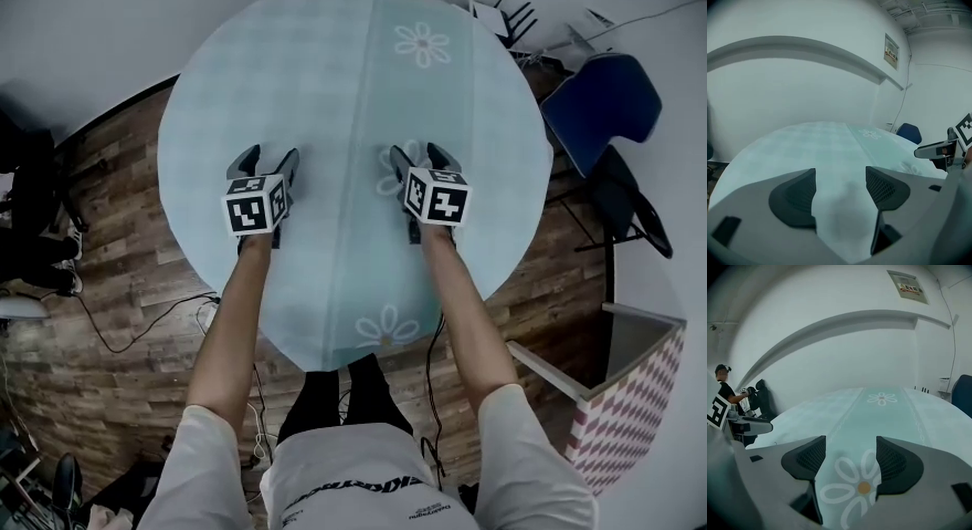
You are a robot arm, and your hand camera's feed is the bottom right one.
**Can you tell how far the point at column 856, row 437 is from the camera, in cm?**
Depth: 19.1 centimeters.

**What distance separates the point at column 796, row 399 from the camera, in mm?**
Depth: 1223 millimeters.

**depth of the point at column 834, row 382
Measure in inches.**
That's 38.6 inches.

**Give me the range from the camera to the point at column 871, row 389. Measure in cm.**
Roughly 49.1 centimeters from the viewpoint.

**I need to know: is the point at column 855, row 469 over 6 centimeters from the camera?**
yes

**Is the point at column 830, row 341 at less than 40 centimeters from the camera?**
no

